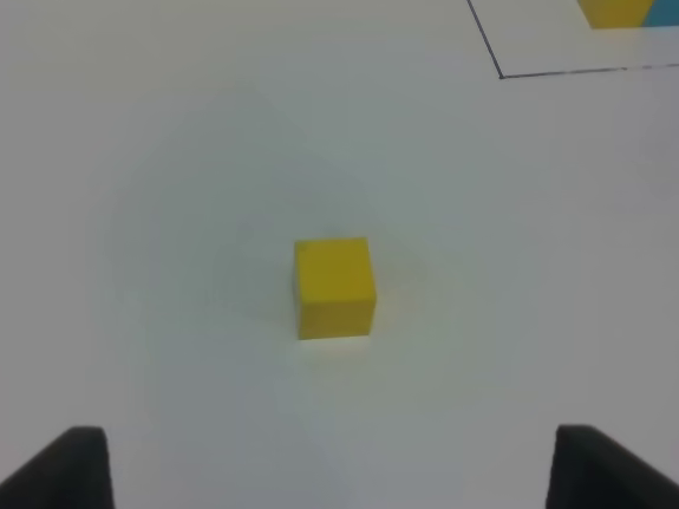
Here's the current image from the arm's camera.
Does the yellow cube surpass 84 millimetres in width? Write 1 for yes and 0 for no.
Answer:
0
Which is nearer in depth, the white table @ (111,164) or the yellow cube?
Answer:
yellow cube
